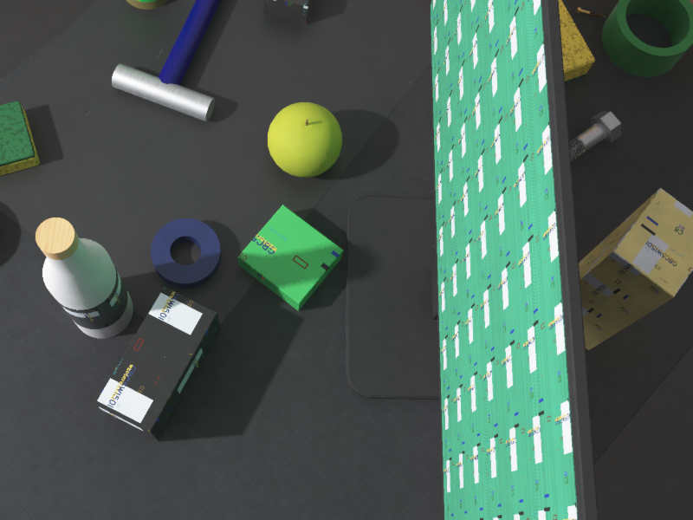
Please report the distance between the lens and the bottle near column 83, row 280. Measure in centimeters. A rough figure will do. Reply in plain English. In this image, the depth of the bottle near column 83, row 280 is roughly 77cm.
Please report the distance between the lens and the spot at pixel column 579, row 167. Measure in centimeters. A rough figure will do. Reply in plain English. In this image, the depth of the spot at pixel column 579, row 167 is roughly 103cm.
Please report the distance between the lens and the bolt near column 597, row 133. Measure in centimeters. A rough figure will do. Reply in plain English. In this image, the depth of the bolt near column 597, row 133 is roughly 102cm.
Please report the distance between the lens and the box near column 290, row 257. Measure in centimeters. A rough figure will do. Reply in plain English. In this image, the depth of the box near column 290, row 257 is roughly 94cm.
Please report the distance between the lens and the spot at pixel column 198, row 186. Measure in centimeters. A rough figure will do. Reply in plain English. In this image, the depth of the spot at pixel column 198, row 186 is roughly 99cm.
Please report the distance between the lens and the monitor near column 484, row 274. Measure in centimeters. A rough figure will do. Reply in plain English. In this image, the depth of the monitor near column 484, row 274 is roughly 69cm.
